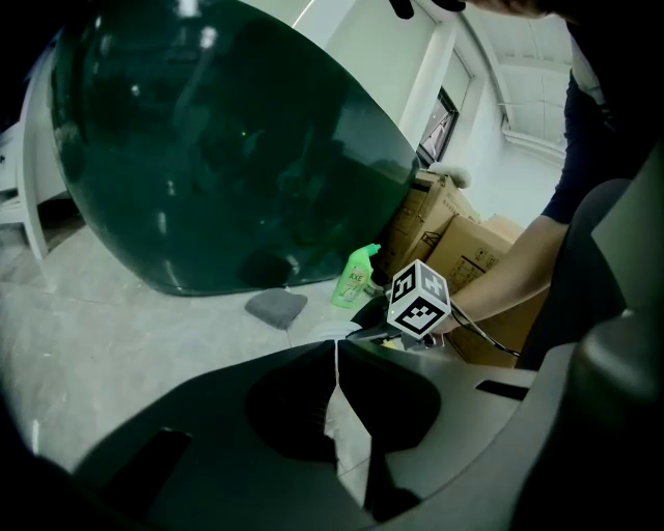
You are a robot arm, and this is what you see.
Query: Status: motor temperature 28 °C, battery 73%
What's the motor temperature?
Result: 28 °C
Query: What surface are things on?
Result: They are on a pale grey tiled floor.
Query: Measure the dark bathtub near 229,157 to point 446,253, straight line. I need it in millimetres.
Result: My estimate is 766 millimetres.
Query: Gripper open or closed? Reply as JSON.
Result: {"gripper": "closed"}
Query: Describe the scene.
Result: A large, glossy dark green tub-like object stands on a pale tiled floor, with a grey cloth and a bright green bottle beside it. Cardboard boxes are stacked behind, and a person's arm reaches in from the right near a cube with black-and-white markers. Dark gripper jaws fill the bottom of the view.
